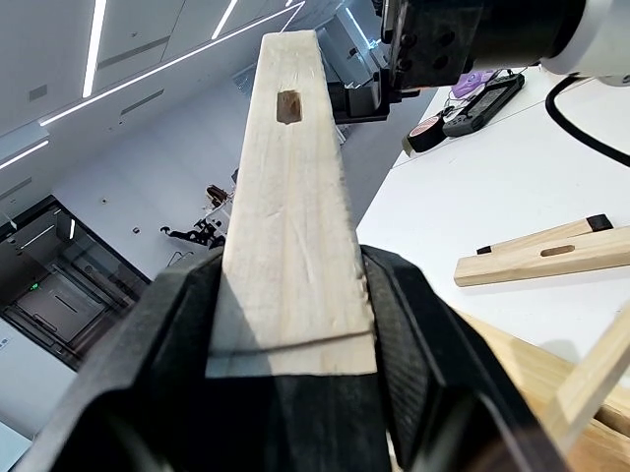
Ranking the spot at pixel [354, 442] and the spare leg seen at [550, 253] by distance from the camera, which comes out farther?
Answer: the spare leg seen at [550, 253]
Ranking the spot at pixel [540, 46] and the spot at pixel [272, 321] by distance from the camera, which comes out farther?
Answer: the spot at pixel [540, 46]
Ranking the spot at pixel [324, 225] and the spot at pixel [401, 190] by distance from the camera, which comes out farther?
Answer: the spot at pixel [401, 190]
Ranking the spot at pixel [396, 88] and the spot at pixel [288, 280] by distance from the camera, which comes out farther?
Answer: the spot at pixel [396, 88]
